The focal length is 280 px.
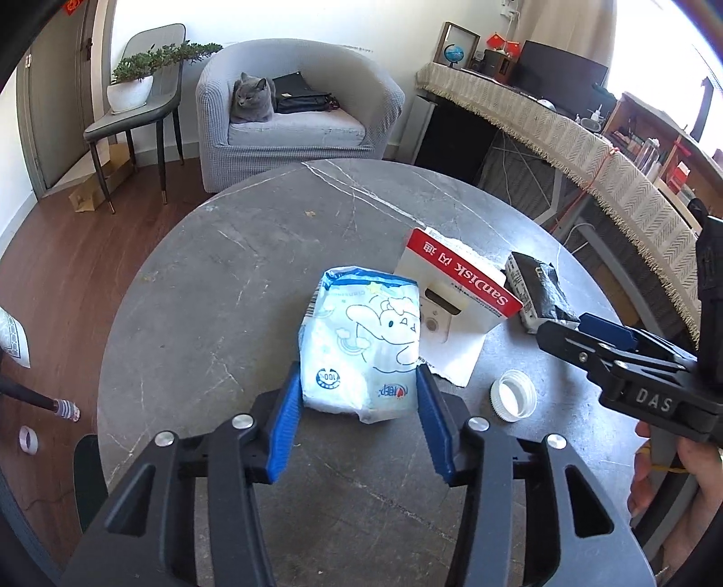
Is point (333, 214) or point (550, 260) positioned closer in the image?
point (333, 214)

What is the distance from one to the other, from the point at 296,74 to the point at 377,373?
1368mm

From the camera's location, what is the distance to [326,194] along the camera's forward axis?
22.9 centimetres

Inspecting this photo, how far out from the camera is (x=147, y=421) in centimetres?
9.3

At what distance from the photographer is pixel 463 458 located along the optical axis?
0.208 feet

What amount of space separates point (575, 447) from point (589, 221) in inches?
42.52

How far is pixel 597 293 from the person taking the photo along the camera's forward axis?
25.2 cm

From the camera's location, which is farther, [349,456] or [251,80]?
[251,80]

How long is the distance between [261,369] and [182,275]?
82mm

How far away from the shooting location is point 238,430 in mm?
68

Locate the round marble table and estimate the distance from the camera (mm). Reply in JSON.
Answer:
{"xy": [217, 280], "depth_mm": 151}

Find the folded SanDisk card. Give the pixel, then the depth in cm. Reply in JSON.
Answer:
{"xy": [457, 294], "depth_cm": 16.0}

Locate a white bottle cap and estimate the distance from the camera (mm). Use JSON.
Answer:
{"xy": [513, 395], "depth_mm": 143}

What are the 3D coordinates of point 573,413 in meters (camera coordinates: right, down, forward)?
(0.155, 0.083, 0.143)

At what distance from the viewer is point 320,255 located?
181 mm

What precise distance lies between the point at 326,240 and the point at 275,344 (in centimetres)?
8.8

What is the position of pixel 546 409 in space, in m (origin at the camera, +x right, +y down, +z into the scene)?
(0.124, 0.073, 0.142)

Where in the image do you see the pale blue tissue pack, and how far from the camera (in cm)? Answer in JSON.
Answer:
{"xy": [362, 343], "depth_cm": 12.3}

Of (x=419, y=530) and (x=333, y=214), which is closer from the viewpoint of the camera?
(x=419, y=530)

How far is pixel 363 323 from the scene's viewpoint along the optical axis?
0.13m

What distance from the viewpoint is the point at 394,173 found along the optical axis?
0.29 meters
